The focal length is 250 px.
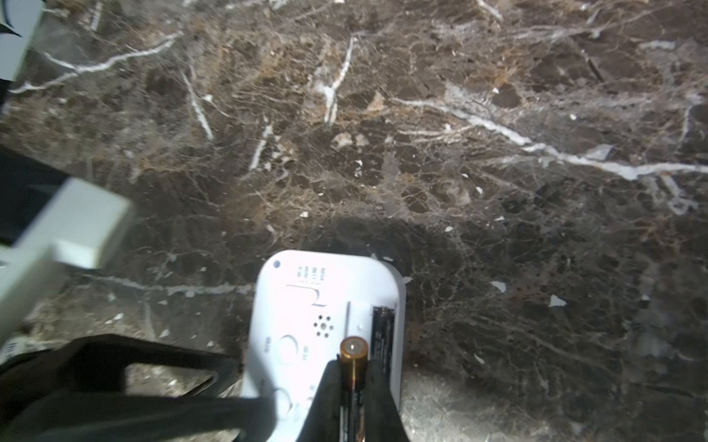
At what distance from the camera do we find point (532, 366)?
13.3cm

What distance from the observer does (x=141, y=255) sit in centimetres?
22.0

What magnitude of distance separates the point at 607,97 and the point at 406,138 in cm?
11.6

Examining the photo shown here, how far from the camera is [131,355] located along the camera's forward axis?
0.141m

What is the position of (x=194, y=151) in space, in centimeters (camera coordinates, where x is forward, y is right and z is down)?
(22.5, -14.2, -6.5)

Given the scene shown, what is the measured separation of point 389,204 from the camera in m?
0.169

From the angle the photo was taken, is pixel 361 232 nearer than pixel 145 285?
Yes

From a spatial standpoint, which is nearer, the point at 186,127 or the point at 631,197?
the point at 631,197

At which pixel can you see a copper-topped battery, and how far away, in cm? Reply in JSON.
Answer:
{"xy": [354, 357], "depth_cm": 8.5}

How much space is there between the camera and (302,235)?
0.182 meters

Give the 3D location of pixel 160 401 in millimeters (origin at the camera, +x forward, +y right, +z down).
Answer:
(91, -70, 59)

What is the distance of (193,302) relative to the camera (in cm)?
19.6

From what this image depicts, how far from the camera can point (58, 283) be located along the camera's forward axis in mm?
241

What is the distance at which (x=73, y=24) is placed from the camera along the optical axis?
1.046ft

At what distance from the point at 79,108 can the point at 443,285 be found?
423 millimetres

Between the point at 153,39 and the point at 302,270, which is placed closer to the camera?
the point at 302,270

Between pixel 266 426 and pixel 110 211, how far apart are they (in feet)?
0.363

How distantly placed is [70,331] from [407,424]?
0.300 metres
